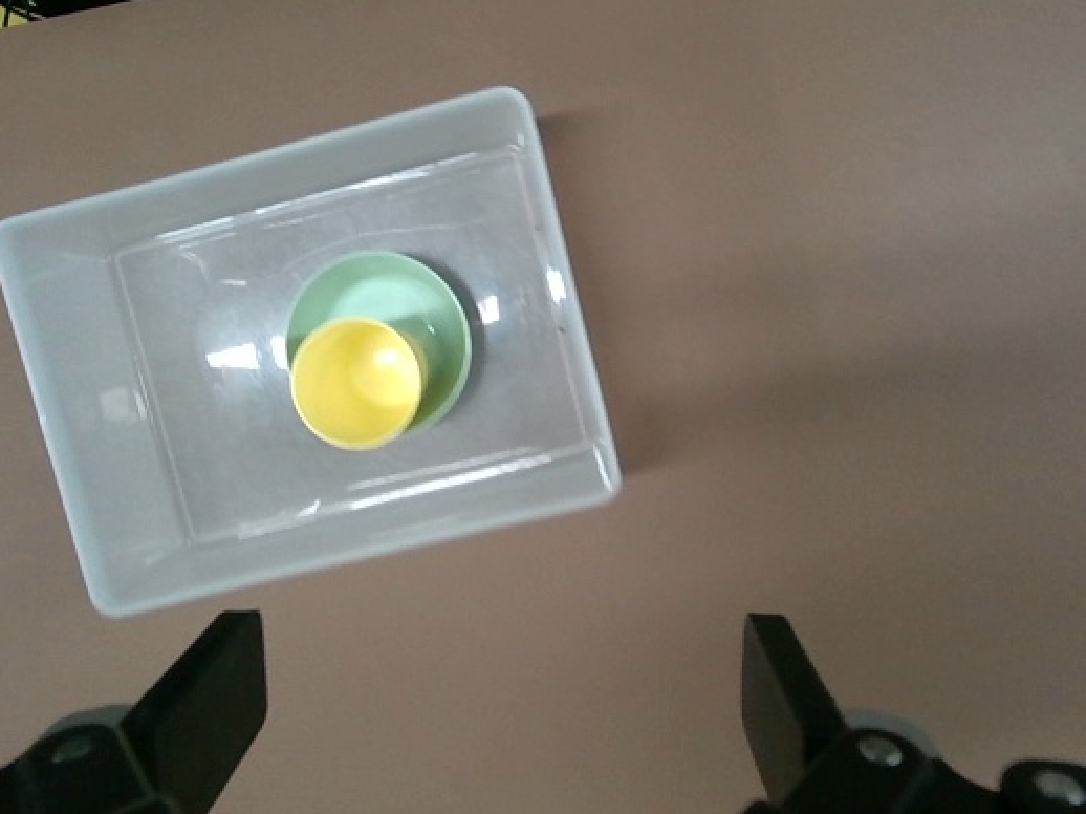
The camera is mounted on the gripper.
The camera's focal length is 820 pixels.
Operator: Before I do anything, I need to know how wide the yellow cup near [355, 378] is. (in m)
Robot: 0.084 meters
